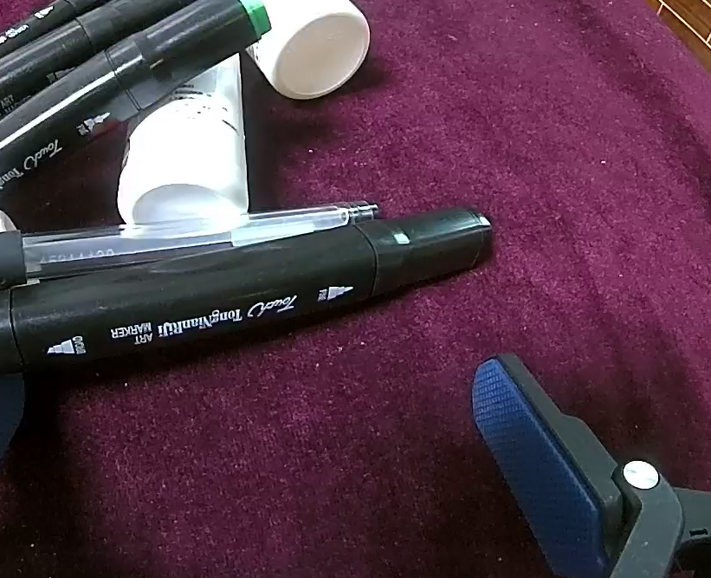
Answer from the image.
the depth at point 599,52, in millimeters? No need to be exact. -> Approximately 191 mm.
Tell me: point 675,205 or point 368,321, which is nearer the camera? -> Point 368,321.
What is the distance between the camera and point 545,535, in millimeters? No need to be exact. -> Approximately 85 mm.
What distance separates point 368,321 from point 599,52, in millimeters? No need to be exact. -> Approximately 158 mm.
